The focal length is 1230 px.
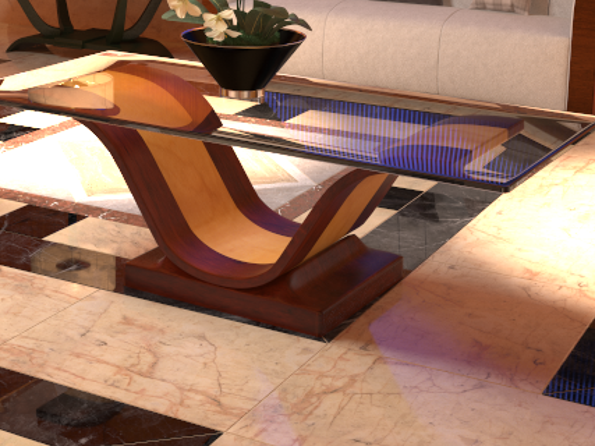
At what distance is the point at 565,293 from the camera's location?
3358mm

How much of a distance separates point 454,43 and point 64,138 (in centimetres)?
166

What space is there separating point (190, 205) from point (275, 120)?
1.41 feet

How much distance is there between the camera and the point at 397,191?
4166mm

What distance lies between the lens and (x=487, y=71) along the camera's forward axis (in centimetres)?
511

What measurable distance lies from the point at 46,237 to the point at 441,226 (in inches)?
46.9

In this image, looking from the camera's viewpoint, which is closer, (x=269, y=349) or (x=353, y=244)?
(x=269, y=349)

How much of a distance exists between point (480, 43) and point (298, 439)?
2.89 metres

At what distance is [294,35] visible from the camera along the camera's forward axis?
3.33 meters

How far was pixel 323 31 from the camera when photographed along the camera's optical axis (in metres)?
5.40

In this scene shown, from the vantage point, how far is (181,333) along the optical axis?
3020 millimetres

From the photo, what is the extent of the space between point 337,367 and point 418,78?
2.59 m

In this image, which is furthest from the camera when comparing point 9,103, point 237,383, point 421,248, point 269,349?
point 421,248

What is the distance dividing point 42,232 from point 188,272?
704mm

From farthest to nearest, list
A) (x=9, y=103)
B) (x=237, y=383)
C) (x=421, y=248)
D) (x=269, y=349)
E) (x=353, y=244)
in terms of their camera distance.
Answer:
(x=421, y=248) > (x=353, y=244) > (x=9, y=103) > (x=269, y=349) > (x=237, y=383)

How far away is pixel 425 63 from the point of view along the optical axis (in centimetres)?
521

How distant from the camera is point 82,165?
436 centimetres

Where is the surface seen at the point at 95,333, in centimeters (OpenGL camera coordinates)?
(-49, -27, -300)

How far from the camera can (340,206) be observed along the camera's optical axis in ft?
9.98

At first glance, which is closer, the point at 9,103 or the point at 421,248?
the point at 9,103

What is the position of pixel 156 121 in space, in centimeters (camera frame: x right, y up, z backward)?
(-34, 24, -299)

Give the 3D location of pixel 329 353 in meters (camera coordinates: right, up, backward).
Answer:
(0.07, -0.30, -2.95)

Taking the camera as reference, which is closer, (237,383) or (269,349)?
(237,383)
